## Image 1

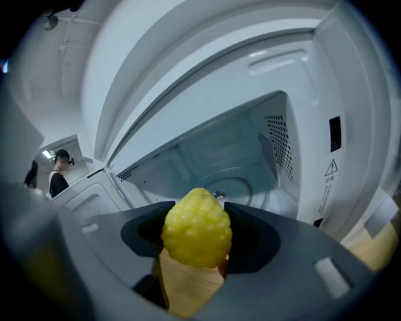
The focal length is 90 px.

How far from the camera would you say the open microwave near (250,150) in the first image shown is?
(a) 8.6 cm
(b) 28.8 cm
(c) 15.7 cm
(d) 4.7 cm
(b) 28.8 cm
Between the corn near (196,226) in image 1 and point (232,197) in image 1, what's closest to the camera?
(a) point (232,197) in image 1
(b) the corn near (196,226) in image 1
(b) the corn near (196,226) in image 1
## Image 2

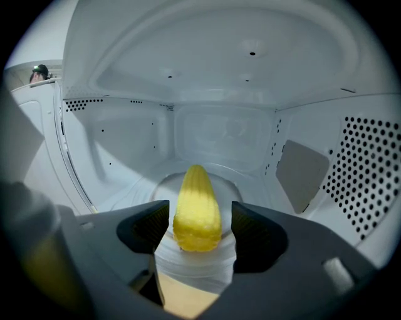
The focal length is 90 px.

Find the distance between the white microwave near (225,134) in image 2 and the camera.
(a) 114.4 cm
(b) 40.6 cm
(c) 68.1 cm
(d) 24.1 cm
(d) 24.1 cm
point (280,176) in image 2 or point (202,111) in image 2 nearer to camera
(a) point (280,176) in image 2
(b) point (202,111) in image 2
(a) point (280,176) in image 2
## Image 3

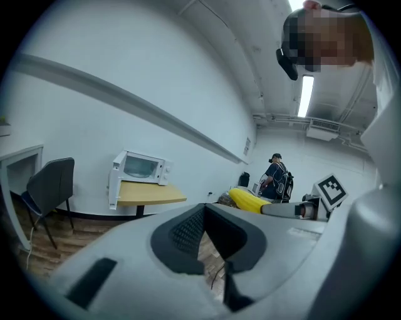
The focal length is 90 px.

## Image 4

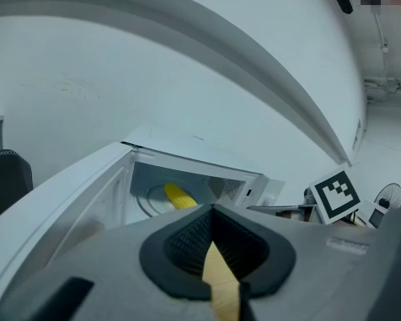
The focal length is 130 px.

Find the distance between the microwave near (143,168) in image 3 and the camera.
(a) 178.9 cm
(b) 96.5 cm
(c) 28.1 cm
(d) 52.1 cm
(b) 96.5 cm
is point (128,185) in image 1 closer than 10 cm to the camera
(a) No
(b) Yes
(a) No
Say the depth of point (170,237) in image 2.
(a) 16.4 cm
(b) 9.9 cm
(b) 9.9 cm
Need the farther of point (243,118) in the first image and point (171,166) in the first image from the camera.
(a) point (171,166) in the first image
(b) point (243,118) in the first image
(a) point (171,166) in the first image
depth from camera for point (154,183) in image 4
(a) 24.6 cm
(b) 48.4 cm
(b) 48.4 cm
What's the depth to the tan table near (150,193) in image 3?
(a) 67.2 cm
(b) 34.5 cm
(a) 67.2 cm
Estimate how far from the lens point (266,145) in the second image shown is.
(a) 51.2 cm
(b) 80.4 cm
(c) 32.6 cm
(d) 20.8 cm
(d) 20.8 cm
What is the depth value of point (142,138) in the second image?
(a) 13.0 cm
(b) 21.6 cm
(b) 21.6 cm
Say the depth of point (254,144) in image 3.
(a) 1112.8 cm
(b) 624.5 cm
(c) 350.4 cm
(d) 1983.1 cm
(c) 350.4 cm
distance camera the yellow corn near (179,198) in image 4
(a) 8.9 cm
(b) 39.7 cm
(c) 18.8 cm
(b) 39.7 cm
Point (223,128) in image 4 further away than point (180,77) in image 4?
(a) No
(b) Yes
(b) Yes
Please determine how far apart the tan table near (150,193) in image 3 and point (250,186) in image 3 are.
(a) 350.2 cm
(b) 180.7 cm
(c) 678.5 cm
(a) 350.2 cm
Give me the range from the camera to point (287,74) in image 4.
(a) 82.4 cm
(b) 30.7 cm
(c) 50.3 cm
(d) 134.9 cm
(c) 50.3 cm
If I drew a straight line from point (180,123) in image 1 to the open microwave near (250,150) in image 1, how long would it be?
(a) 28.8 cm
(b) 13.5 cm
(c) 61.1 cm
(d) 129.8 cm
(a) 28.8 cm
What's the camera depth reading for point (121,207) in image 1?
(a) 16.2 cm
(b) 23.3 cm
(a) 16.2 cm
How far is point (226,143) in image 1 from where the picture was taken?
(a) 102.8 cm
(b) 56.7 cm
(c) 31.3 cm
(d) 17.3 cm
(c) 31.3 cm
